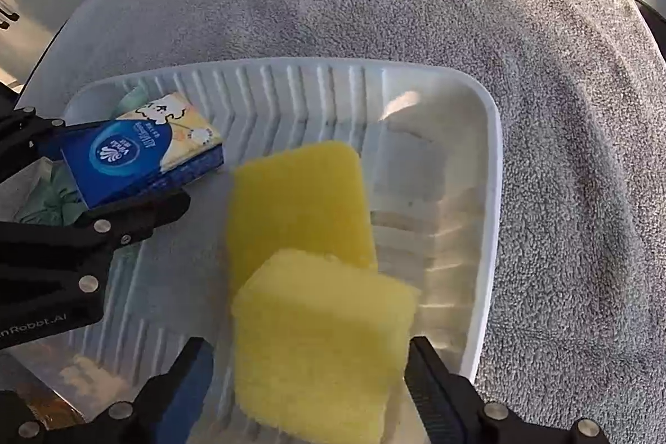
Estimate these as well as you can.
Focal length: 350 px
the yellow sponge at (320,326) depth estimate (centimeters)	9.9
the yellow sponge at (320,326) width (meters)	0.056
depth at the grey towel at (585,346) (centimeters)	11.5
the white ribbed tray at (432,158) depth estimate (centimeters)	15.1
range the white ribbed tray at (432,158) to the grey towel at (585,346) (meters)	0.116
